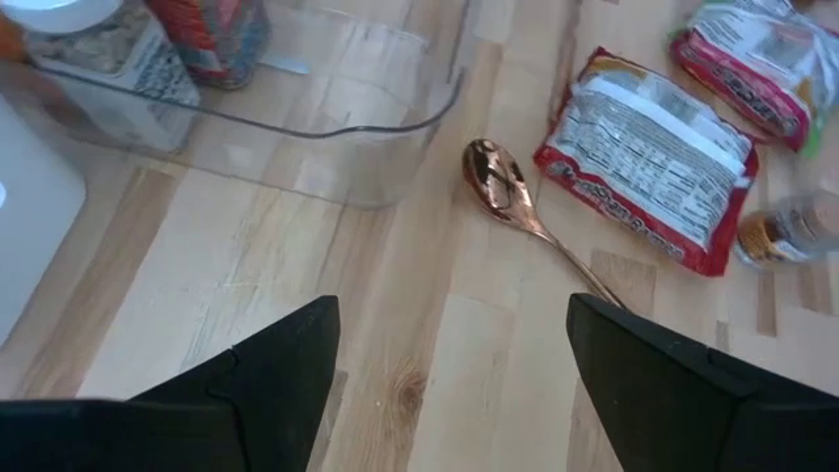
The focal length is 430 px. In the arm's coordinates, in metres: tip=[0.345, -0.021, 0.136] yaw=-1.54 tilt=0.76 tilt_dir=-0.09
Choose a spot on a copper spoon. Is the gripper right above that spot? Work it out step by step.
Copper spoon: pixel (493, 176)
Where the gripper would land: (412, 372)
Error right in the picture ≈ 0.048 m
Error up in the picture ≈ 0.116 m
Picture right, in the arm's axes = (cos(yaw), sin(yaw)) = (cos(-1.54), sin(-1.54)) = (0.031, -1.000)
Picture up, in the arm's axes = (-sin(yaw), cos(yaw)) = (1.000, 0.031)
Move = error right × picture right + error up × picture up = 0.048 × (0.031, -1.000) + 0.116 × (1.000, 0.031) = (0.117, -0.044) m
New position = tip + move = (0.345, -0.021) + (0.117, -0.044) = (0.462, -0.065) m
Distance to move = √(0.117² + (-0.044)²) = 0.125 m
Lined up (within 0.02 m)? 0.125 ≥ 0.02, so no
